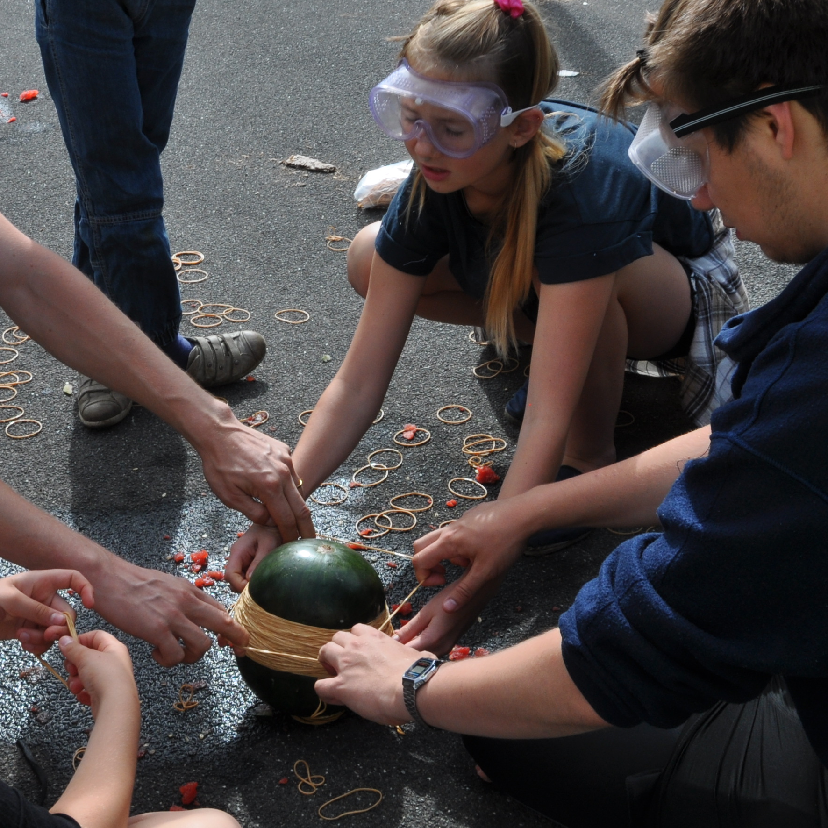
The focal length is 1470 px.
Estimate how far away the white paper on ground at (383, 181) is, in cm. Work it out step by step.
Endpoints: (354, 189), (409, 174)
True size ≈ 20.7 cm
Size in the image = √((409 - 354)² + (189 - 174)²) = 57 px
Distance = focal length · true size / size in the image = 1470 · 20.7 / 57 = 533.8 cm
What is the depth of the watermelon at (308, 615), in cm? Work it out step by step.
Endpoints: (362, 555), (245, 683)
True size ≈ 34.7 cm
Size in the image = √((362 - 245)² + (683 - 555)²) = 173 px
Distance = focal length · true size / size in the image = 1470 · 34.7 / 173 = 294.8 cm
